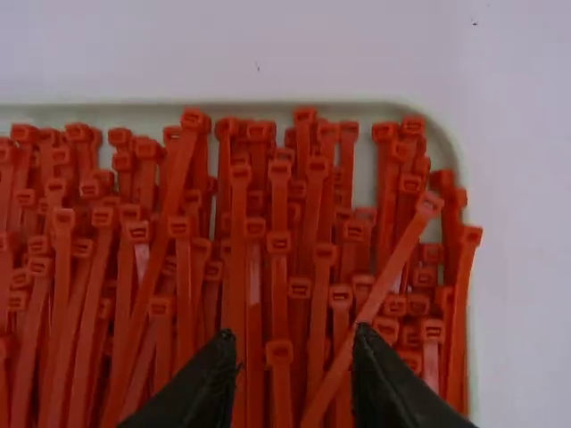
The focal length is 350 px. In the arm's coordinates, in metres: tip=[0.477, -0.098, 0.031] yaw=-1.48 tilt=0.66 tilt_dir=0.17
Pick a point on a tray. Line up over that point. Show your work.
Tray: at (135, 109)
Where the gripper would land: (301, 327)
Error right in the picture ≈ -0.076 m
Error up in the picture ≈ 0.096 m
Picture right, in the arm's axes = (cos(yaw), sin(yaw)) = (cos(-1.48), sin(-1.48)) = (0.091, -0.996)
Picture up, in the arm's axes = (-sin(yaw), cos(yaw)) = (0.996, 0.091)
Move = error right × picture right + error up × picture up = -0.076 × (0.091, -0.996) + 0.096 × (0.996, 0.091) = (0.089, 0.084) m
Goal = tip + move = (0.477, -0.098) + (0.089, 0.084) = (0.566, -0.014) m
Length of the move = √(0.089² + 0.084²) = 0.122 m
Lined up before moving (within 0.02 m)? 0.122 ≥ 0.02, so no
